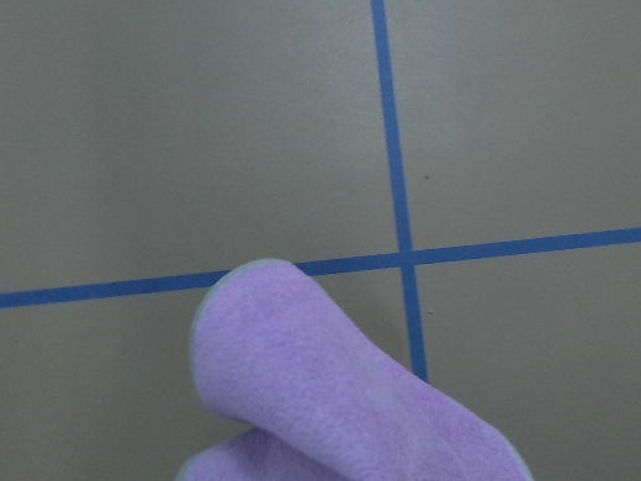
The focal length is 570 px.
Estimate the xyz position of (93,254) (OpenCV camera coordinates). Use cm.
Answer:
(-15.6, 1.0, 39.8)

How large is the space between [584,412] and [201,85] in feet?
1.15

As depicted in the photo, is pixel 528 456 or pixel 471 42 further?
pixel 471 42

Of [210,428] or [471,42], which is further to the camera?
[471,42]

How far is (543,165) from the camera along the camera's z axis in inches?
15.88

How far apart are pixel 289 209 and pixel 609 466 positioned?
271 millimetres

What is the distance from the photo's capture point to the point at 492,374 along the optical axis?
38.0 cm

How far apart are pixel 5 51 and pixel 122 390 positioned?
0.26 metres

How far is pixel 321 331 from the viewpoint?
0.874ft

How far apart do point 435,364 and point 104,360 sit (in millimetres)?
220

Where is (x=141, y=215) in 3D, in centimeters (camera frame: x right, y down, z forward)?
(-12.5, -1.8, 40.2)

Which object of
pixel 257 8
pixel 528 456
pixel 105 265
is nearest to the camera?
pixel 528 456

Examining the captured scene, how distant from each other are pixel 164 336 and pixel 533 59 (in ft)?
1.09

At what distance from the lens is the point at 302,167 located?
0.41 meters

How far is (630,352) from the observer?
381 mm

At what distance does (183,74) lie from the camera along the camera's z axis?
419 mm

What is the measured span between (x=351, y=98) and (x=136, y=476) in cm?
29.4

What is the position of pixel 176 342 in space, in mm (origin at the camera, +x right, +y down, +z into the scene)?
(-96, 68, 388)

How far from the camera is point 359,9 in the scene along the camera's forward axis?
42.6 cm

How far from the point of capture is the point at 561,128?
408 mm

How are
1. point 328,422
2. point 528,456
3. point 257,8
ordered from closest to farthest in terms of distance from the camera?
1. point 328,422
2. point 528,456
3. point 257,8

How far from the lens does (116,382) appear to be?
0.38 metres
